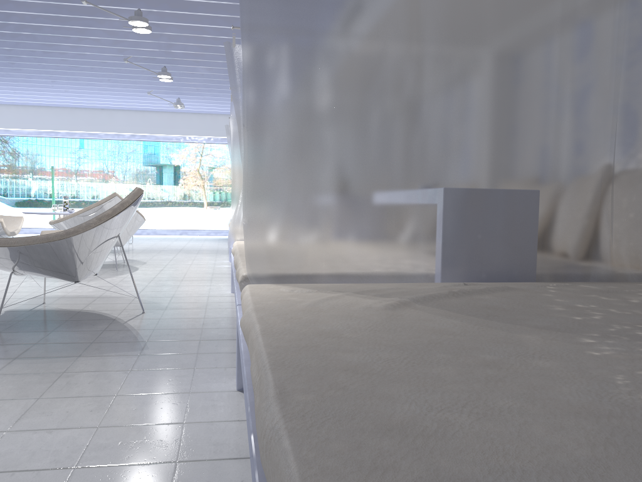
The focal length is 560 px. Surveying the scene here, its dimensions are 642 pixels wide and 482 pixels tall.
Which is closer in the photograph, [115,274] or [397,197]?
[397,197]

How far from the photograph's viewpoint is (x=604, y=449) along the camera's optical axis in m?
0.60

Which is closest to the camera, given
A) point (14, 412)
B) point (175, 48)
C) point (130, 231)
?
point (14, 412)

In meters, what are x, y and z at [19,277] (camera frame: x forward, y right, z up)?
(4.82, -2.62, -0.31)

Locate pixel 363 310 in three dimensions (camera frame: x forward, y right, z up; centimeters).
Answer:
(139, 11, -17)

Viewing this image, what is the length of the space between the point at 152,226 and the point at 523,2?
1163 centimetres

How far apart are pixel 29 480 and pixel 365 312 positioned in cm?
90

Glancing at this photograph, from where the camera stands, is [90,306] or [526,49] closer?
[526,49]

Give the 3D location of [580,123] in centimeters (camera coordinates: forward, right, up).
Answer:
(221, 103, 47)

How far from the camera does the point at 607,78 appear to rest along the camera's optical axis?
88.1 inches

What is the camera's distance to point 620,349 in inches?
41.7

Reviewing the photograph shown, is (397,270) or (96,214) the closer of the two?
(397,270)

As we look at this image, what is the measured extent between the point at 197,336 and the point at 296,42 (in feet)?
5.01

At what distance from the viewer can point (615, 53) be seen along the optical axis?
2.22 meters

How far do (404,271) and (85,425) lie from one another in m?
1.21

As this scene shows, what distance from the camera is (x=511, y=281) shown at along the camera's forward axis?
2212 mm

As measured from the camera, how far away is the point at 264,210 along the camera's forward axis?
2.04m

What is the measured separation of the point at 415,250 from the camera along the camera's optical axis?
2135 millimetres

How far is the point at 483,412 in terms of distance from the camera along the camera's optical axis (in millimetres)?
723

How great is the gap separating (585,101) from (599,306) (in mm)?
1017

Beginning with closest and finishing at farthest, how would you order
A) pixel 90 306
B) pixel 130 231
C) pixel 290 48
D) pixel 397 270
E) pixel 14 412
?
pixel 14 412
pixel 290 48
pixel 397 270
pixel 90 306
pixel 130 231

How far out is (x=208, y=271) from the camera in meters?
5.47

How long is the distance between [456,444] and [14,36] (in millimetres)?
7153
